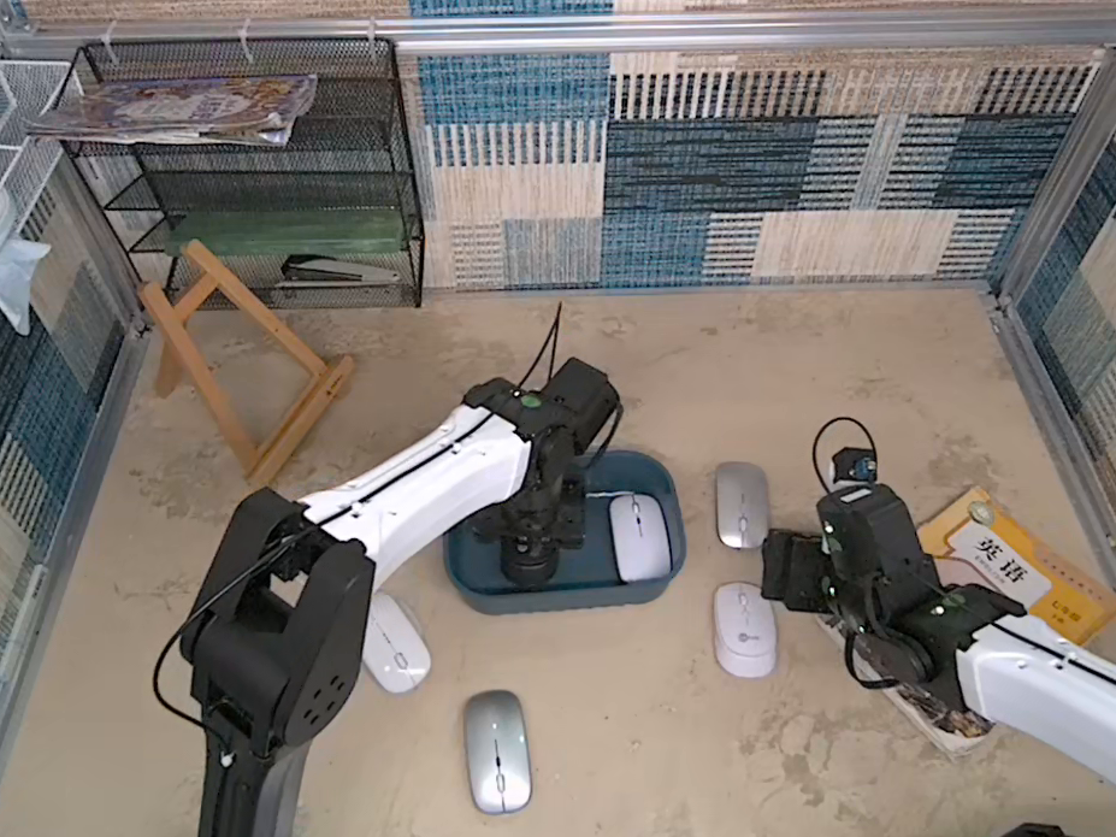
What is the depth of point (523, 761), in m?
0.836
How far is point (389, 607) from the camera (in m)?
0.916
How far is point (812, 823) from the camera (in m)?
0.816
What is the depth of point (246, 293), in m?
0.991
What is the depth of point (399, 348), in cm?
117.1
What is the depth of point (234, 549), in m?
0.539
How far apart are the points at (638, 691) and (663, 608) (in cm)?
9.2
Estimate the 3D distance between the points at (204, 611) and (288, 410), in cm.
53.7
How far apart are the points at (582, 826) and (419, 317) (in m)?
0.654
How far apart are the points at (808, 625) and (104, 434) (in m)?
0.878
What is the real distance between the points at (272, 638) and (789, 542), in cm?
46.9
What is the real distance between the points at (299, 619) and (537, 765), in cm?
39.3
